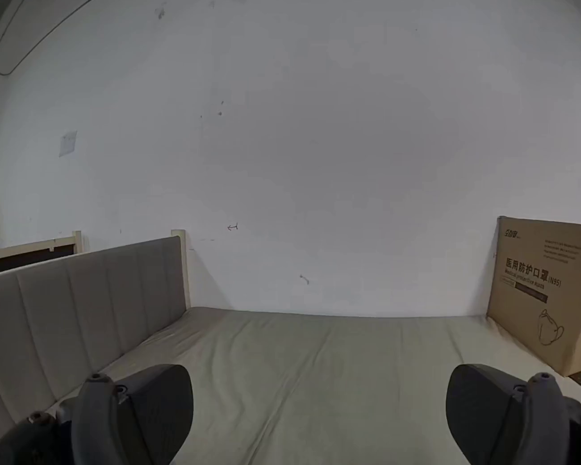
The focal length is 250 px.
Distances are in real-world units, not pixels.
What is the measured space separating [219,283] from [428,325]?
3.173ft

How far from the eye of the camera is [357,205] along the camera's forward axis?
1046mm

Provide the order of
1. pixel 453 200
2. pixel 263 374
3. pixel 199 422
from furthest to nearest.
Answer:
1. pixel 453 200
2. pixel 263 374
3. pixel 199 422

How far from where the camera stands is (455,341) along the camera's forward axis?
0.75 meters

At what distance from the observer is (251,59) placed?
1067 mm

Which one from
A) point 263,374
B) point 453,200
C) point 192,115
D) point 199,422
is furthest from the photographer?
point 192,115

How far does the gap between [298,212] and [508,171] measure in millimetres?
1050

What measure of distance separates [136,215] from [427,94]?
156.1 cm

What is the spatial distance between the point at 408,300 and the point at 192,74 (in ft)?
5.08

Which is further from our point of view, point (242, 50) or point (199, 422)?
point (242, 50)

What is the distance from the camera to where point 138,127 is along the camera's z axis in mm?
1189

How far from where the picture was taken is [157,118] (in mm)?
1167

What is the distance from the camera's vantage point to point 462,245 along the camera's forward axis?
0.98 metres

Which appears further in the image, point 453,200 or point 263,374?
point 453,200

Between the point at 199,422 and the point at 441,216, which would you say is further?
the point at 441,216

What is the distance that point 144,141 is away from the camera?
1.19 m

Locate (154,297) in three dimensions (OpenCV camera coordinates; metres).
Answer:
(-0.550, 0.246, 0.908)

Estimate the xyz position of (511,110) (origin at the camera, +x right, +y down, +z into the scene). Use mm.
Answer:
(1090, -661, 862)

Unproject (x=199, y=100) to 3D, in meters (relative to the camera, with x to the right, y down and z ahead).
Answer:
(-0.461, -0.657, 1.123)

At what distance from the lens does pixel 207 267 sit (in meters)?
1.18

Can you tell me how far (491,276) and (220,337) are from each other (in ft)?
4.12

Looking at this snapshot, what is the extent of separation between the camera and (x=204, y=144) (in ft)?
3.73

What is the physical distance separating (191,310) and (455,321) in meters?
1.23
